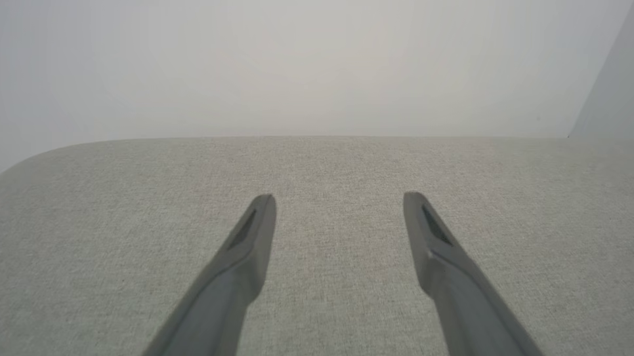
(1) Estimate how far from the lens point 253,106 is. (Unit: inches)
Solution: 23.3 in or so.
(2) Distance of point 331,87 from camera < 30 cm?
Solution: No
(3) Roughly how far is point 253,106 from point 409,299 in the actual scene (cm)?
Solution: approx 46.5 cm
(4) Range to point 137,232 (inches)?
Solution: Roughly 11.0 in.
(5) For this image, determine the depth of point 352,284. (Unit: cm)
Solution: About 23.1 cm from the camera.
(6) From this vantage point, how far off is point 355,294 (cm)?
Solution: That's 22.5 cm.
